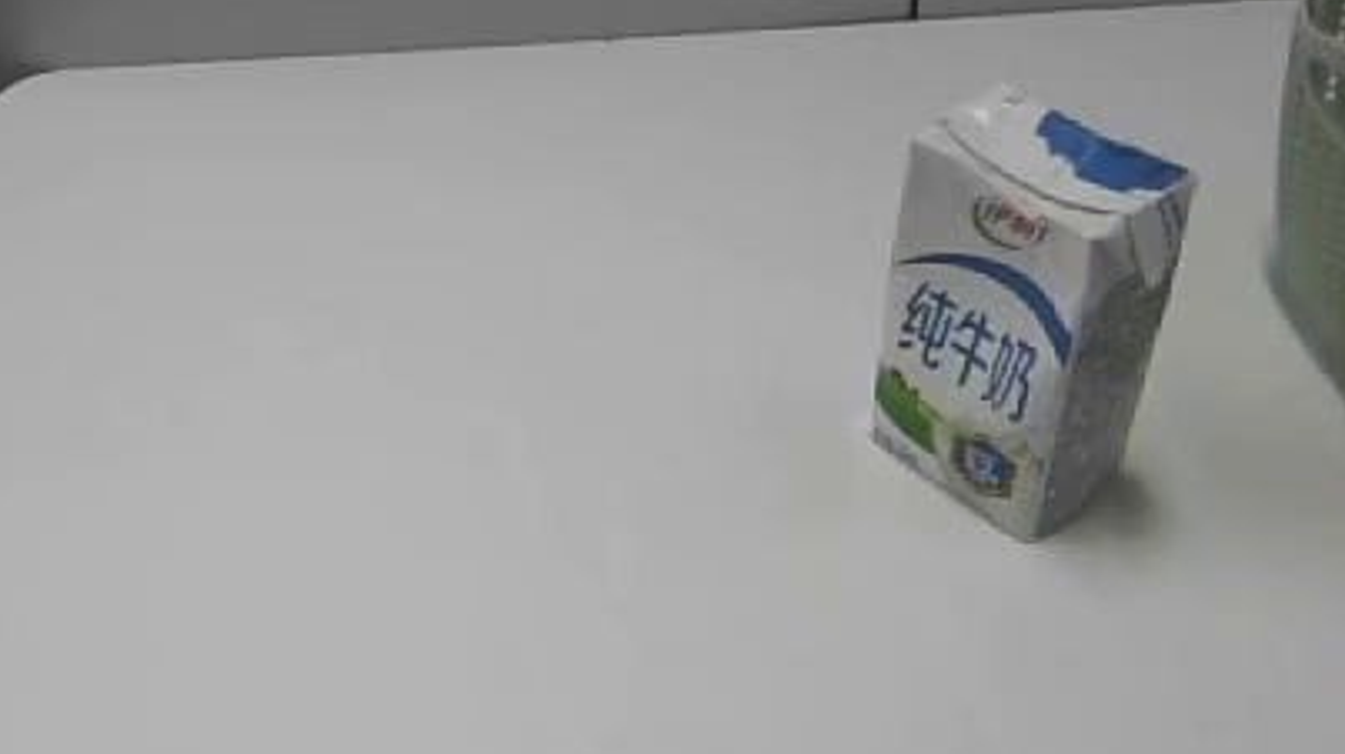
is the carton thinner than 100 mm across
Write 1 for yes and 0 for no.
1
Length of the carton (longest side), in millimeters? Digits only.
106
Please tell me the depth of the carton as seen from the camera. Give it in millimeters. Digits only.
401
